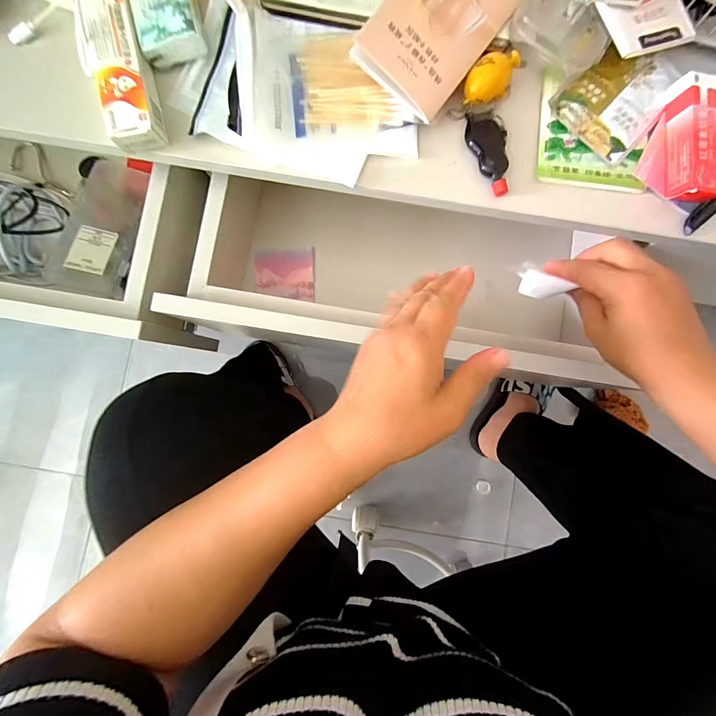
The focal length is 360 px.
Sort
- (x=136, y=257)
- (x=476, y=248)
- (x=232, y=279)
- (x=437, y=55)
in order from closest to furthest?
(x=437, y=55), (x=136, y=257), (x=232, y=279), (x=476, y=248)

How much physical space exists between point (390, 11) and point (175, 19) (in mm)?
190

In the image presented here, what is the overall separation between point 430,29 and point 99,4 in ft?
0.963

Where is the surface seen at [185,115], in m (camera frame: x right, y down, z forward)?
(-0.160, -0.226, 0.340)

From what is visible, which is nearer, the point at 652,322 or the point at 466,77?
the point at 652,322

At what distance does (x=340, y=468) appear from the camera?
21.1cm

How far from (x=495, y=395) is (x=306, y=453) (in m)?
0.570

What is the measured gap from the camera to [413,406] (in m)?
0.206

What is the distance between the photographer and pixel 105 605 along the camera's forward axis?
214 millimetres

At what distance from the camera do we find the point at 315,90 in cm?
32.8

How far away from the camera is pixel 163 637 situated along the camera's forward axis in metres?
0.208

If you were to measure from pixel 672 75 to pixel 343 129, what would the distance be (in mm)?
323

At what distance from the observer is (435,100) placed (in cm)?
30.6

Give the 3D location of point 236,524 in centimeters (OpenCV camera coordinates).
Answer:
(-6.9, 9.7, 21.6)

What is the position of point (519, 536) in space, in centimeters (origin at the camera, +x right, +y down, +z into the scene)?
(32.3, 35.6, 70.9)

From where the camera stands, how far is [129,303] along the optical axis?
1.262 ft

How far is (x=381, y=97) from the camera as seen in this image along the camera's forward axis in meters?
0.316

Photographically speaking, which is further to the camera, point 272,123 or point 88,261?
point 88,261

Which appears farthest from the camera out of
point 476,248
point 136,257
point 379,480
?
point 379,480

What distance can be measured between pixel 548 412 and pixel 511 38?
67.2 centimetres

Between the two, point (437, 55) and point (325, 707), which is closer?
point (325, 707)

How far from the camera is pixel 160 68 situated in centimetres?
34.2

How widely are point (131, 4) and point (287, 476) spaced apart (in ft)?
1.421
